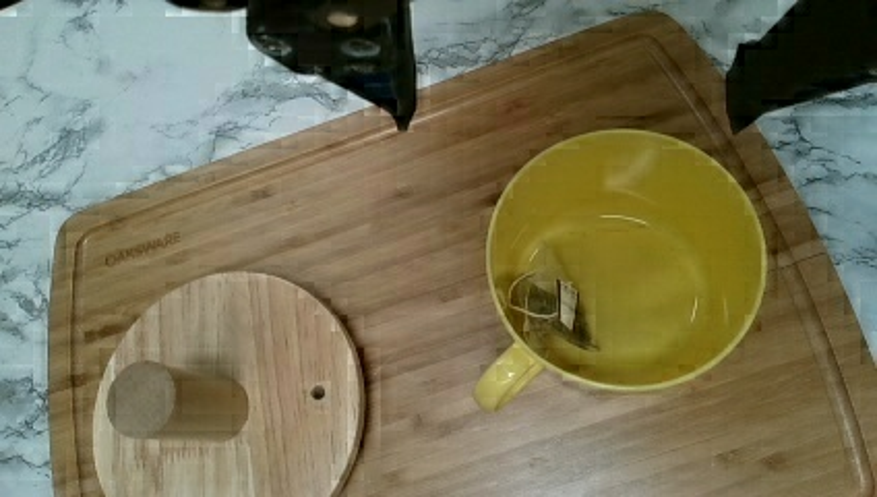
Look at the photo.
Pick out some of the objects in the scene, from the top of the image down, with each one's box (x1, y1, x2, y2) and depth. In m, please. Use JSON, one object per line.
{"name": "wooden cutting board", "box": [50, 14, 877, 497], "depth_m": 0.364}
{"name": "yellow mug", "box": [474, 130, 767, 412], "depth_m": 0.320}
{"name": "tea bag", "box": [509, 242, 598, 350], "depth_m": 0.293}
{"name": "round wooden lid", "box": [93, 273, 364, 497], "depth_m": 0.306}

